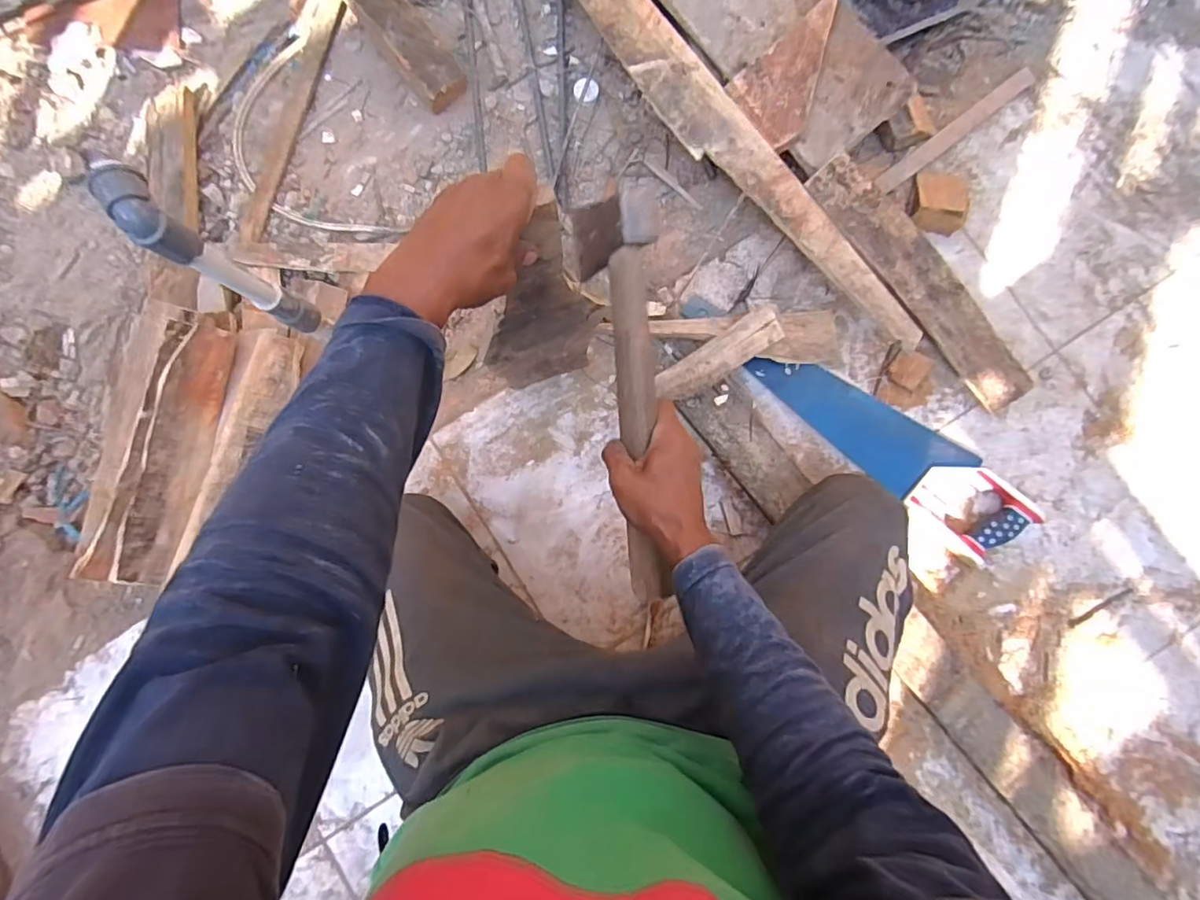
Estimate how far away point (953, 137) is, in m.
0.803
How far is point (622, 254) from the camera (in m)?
0.449
